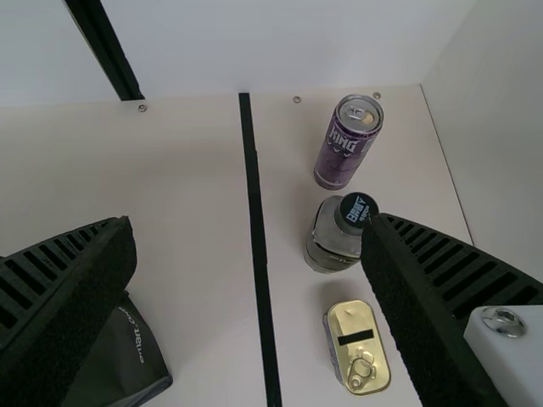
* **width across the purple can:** 2.1 inches
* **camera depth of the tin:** 15.0 inches
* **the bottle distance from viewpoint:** 13.4 inches
